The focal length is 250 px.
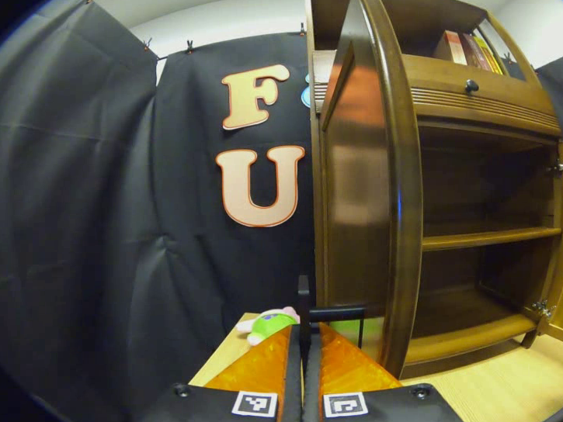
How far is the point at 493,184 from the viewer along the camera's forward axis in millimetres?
576

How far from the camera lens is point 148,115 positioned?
837mm

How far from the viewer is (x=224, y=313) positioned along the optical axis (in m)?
0.988

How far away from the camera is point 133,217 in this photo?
0.750 m

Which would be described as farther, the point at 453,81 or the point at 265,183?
the point at 265,183

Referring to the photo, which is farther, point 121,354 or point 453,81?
point 121,354

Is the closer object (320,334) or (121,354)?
(320,334)

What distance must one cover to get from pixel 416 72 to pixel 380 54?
320 millimetres

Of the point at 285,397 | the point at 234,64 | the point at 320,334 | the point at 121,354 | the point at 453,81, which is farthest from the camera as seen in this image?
the point at 234,64

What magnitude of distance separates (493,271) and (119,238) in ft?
4.069

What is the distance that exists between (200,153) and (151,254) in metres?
0.476

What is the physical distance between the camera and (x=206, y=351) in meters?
0.872

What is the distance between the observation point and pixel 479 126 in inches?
12.49

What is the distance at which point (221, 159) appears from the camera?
905 millimetres

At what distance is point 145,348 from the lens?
0.675 meters

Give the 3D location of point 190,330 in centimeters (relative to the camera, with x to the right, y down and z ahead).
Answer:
(-37.6, 53.8, 84.8)

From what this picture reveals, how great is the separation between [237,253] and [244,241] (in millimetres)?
63

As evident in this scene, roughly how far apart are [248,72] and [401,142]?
0.994 metres

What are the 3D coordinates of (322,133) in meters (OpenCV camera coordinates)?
(0.061, -0.135, 0.357)

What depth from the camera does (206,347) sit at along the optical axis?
87.9cm

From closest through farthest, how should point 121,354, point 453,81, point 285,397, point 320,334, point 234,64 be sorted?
point 285,397
point 320,334
point 453,81
point 121,354
point 234,64

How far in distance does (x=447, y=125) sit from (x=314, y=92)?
0.236 metres

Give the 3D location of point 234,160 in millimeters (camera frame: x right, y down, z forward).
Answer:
(-175, -211, 898)
